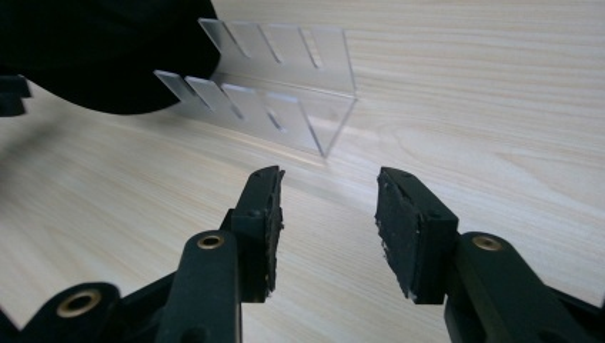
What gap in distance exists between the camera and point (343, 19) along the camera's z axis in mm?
324

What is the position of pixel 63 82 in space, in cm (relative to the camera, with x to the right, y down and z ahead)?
(-17.7, -6.6, 22.8)

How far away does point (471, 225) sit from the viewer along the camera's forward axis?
0.636 ft

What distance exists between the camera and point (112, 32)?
215 mm

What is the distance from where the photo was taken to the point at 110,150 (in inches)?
13.27

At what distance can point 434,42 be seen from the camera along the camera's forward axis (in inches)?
10.77

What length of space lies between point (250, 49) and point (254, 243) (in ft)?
0.810

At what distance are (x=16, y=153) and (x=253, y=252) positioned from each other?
1.531ft

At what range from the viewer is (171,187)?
28.4 centimetres

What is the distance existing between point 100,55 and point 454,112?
262mm

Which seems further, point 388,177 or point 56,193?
point 56,193

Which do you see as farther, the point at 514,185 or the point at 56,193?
the point at 56,193

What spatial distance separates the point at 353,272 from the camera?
20.0cm

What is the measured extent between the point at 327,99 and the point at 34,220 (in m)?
0.320

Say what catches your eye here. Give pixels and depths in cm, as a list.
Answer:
- rack [286, 100]: 19.8 cm
- cap [92, 49]: 21.3 cm

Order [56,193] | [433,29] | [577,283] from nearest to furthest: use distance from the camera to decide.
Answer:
1. [577,283]
2. [433,29]
3. [56,193]

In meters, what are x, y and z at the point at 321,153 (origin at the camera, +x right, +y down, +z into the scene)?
(0.016, -0.014, 0.247)

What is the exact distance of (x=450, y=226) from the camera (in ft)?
0.232
